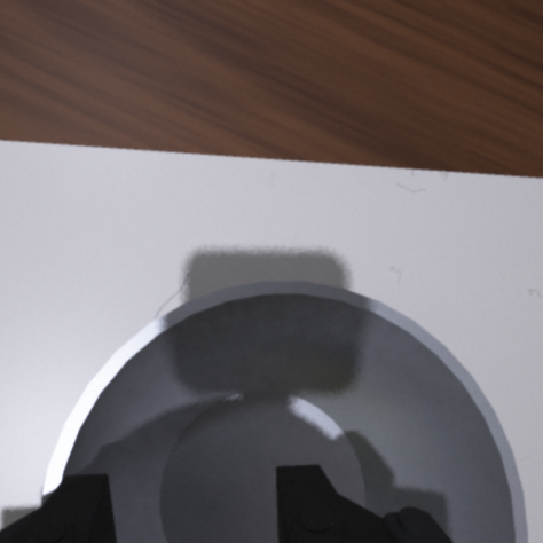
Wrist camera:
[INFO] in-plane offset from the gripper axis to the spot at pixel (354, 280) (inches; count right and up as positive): (1.8, 0.8)
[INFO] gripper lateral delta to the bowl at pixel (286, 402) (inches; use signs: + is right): 0.9
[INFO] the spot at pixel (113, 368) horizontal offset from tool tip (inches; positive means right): -0.7
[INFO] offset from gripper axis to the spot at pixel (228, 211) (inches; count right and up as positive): (0.3, 1.6)
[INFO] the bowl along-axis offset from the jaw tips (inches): 2.0
